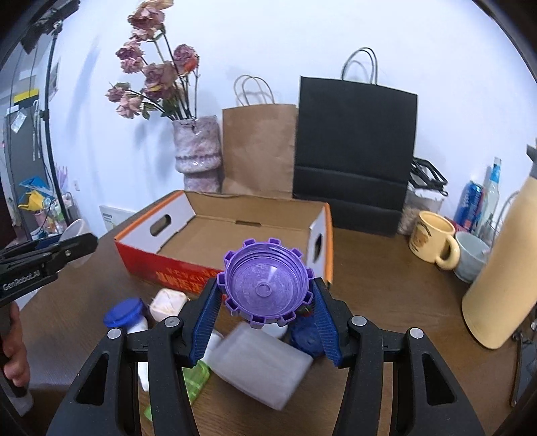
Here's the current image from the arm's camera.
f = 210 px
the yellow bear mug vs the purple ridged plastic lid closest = purple ridged plastic lid
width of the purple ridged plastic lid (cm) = 4.8
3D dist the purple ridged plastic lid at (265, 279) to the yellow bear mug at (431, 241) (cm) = 37.8
